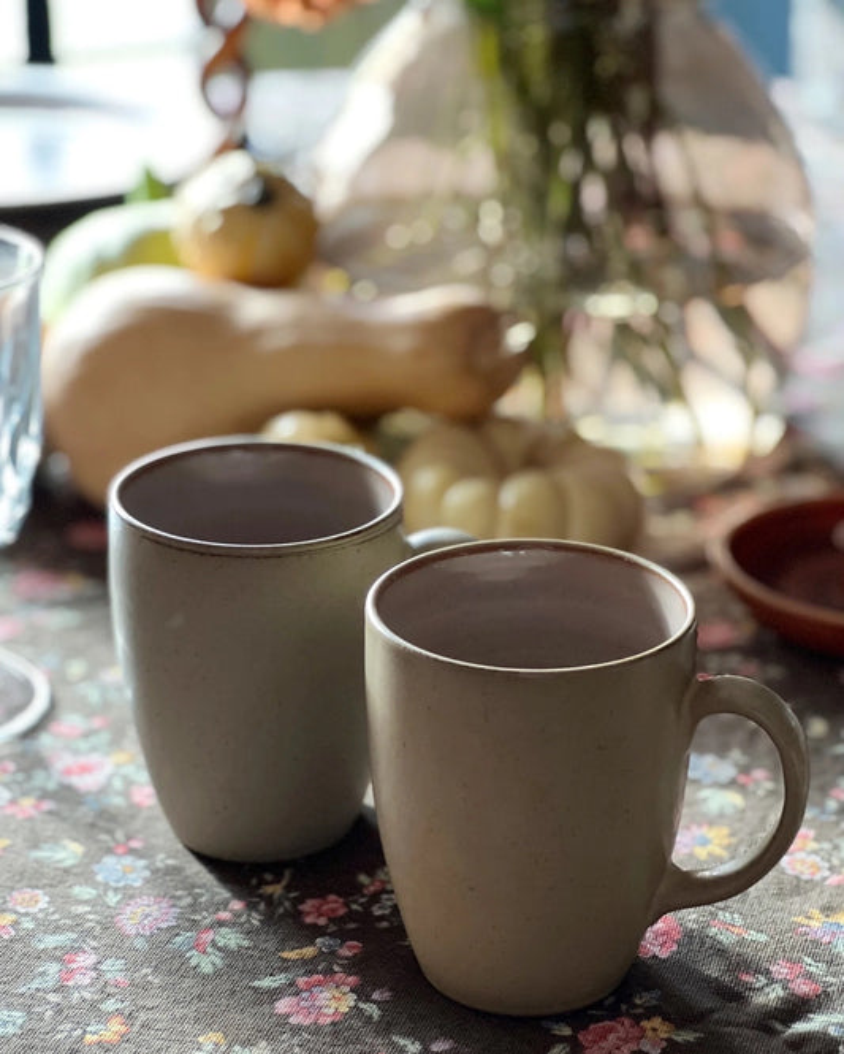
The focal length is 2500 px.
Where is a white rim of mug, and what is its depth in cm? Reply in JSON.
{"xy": [510, 547], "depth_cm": 73.5}
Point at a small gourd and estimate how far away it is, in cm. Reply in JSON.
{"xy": [518, 482], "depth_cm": 94.7}
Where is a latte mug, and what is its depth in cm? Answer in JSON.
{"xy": [543, 763], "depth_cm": 67.2}
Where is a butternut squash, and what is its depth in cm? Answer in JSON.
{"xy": [252, 362], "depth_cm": 101.2}
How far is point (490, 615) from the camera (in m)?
0.738
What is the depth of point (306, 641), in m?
0.741
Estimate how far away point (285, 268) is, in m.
1.050
